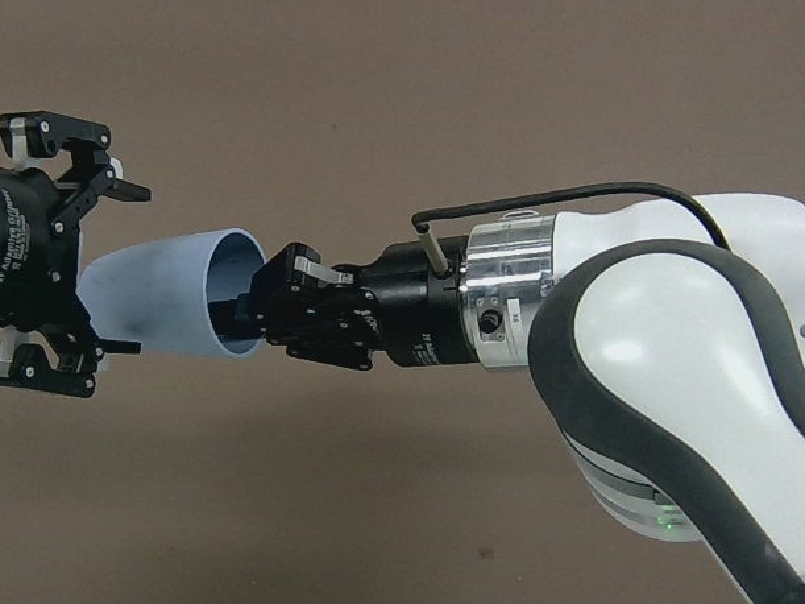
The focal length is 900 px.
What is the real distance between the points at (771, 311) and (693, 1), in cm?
66.0
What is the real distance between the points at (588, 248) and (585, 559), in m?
0.458
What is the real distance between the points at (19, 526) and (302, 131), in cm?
46.3
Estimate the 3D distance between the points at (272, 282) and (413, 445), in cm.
35.8
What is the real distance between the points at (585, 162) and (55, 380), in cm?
59.6
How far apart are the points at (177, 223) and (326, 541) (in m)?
0.334
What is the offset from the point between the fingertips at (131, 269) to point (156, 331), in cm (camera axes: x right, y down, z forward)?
1.6, 3.8, -0.2
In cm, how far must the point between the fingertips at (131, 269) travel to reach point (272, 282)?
8.9
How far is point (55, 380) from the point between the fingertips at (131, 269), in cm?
10.0
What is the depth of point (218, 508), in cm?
83.9
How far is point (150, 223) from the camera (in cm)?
86.6
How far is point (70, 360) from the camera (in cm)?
50.0
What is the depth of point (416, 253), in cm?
51.6
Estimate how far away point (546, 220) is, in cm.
48.8
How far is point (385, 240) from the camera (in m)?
0.862
